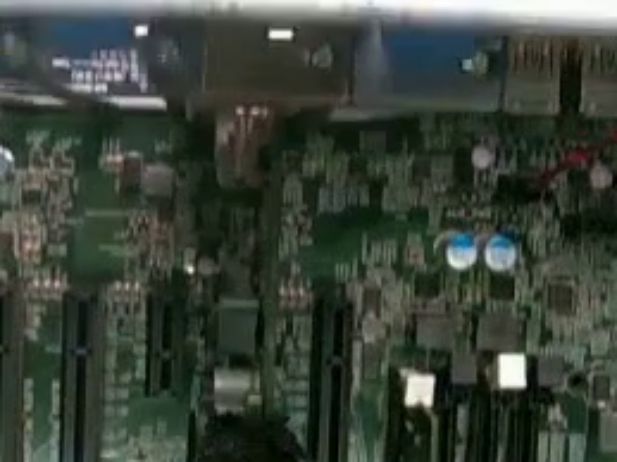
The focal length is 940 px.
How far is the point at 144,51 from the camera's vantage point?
12.1 centimetres

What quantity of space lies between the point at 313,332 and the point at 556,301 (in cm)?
6.2

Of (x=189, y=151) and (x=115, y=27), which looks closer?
(x=115, y=27)

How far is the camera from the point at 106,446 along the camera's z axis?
0.772 feet

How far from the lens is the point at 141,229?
0.232m

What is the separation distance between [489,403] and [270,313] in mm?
59

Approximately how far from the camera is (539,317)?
245mm

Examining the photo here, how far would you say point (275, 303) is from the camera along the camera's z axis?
0.236 metres

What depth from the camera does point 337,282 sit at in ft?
0.783

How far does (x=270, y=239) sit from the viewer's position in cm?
23.5

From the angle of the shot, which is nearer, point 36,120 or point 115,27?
point 115,27

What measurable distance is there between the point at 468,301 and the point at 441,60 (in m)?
0.127

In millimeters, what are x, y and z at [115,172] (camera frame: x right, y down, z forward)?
(-48, -15, 230)

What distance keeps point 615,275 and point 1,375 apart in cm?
15.6

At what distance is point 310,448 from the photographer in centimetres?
24.0

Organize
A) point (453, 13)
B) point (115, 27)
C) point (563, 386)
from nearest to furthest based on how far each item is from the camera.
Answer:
1. point (453, 13)
2. point (115, 27)
3. point (563, 386)

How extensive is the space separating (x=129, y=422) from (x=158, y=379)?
1.4 cm

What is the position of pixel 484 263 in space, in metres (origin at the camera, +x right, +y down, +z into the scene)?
(0.043, 0.008, 0.242)

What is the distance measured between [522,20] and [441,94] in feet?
0.137

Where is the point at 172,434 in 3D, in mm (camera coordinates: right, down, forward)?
(-34, 51, 238)

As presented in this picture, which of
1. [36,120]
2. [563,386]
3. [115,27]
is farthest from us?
[563,386]

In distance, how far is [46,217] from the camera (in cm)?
22.9
